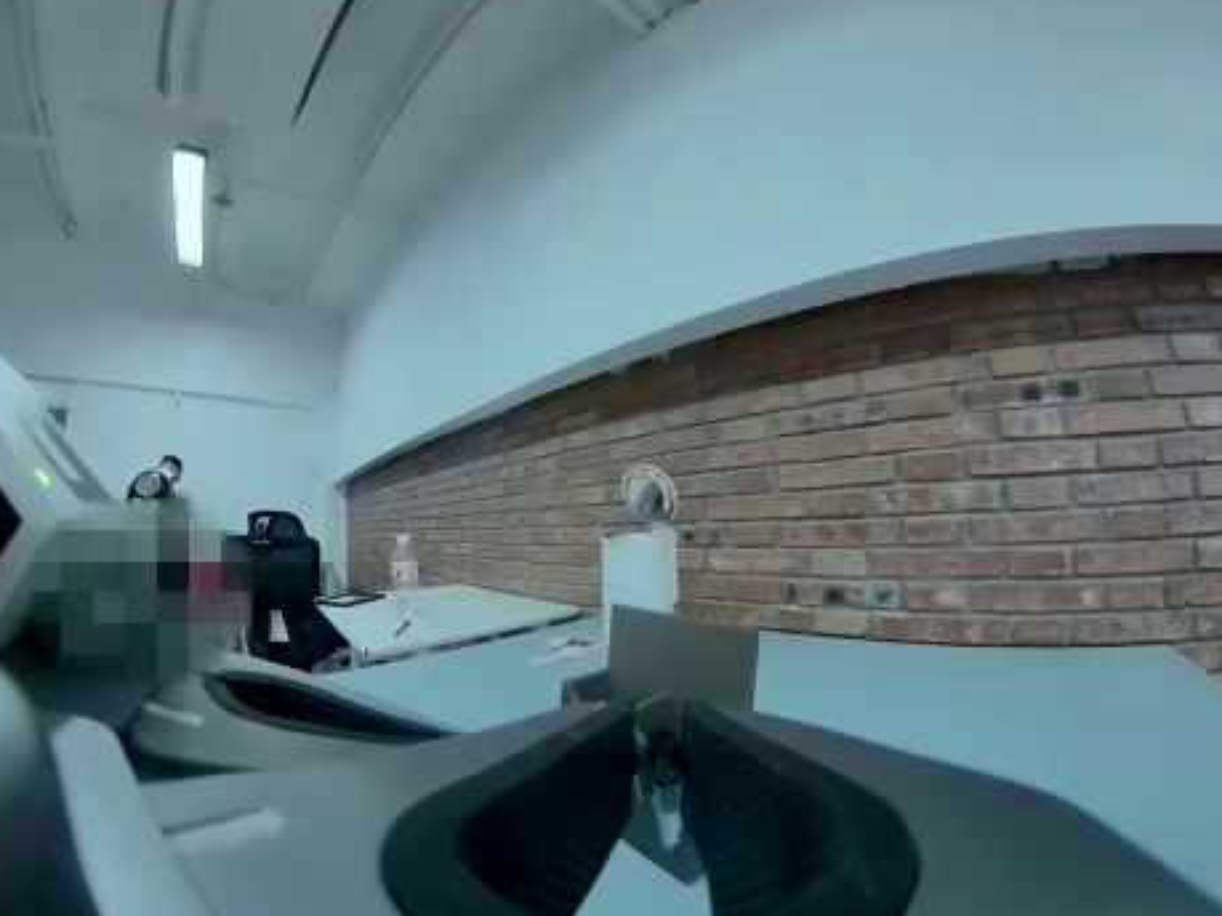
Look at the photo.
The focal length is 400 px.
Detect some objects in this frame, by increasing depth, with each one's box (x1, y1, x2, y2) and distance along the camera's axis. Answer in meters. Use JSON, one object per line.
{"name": "gray box", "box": [562, 604, 759, 708], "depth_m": 0.319}
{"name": "clear plastic bottle", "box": [391, 533, 418, 623], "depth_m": 0.930}

